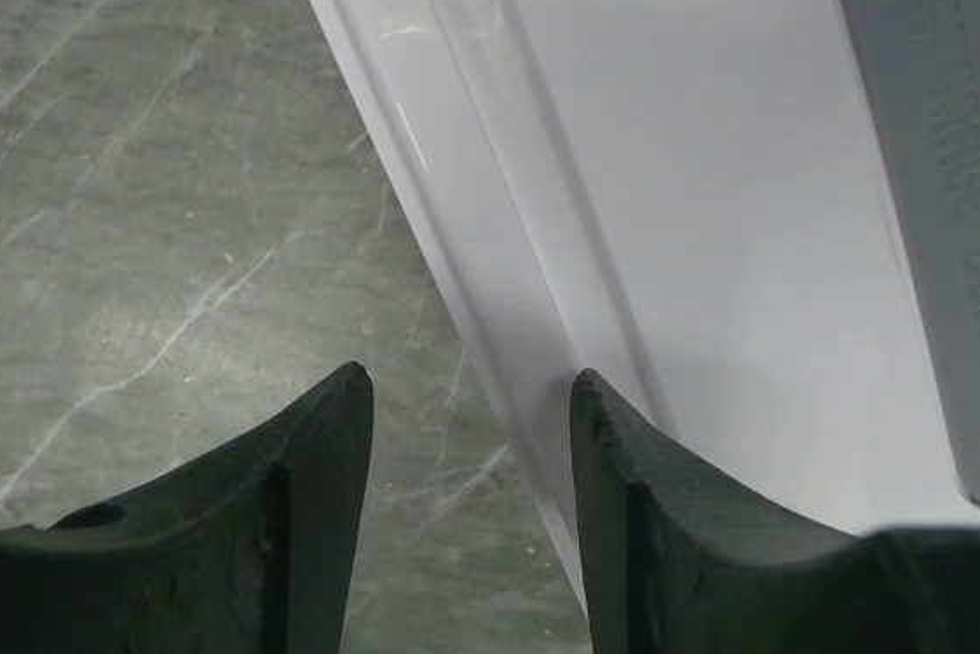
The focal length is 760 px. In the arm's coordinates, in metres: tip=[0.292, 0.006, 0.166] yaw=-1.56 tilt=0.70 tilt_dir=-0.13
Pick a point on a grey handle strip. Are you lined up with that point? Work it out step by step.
Grey handle strip: pixel (951, 180)
Where the gripper would land if lowered vertically: (468, 364)
Error right in the picture ~ 0.098 m
Error up in the picture ~ 0.039 m
Picture right, in the arm's axes = (cos(yaw), sin(yaw)) = (cos(-1.56), sin(-1.56)) = (0.011, -1.000)
Picture up, in the arm's axes = (-sin(yaw), cos(yaw)) = (1.000, 0.011)
Move = error right * picture right + error up * picture up = 0.098 * (0.011, -1.000) + 0.039 * (1.000, 0.011) = (0.040, -0.098) m
Target = tip + move = (0.292, 0.006) + (0.040, -0.098) = (0.332, -0.092) m
Distance to move = sqrt(0.040**2 + (-0.098)**2) = 0.106 m
Lined up (within 0.02 m)? 0.106 >= 0.02, so no
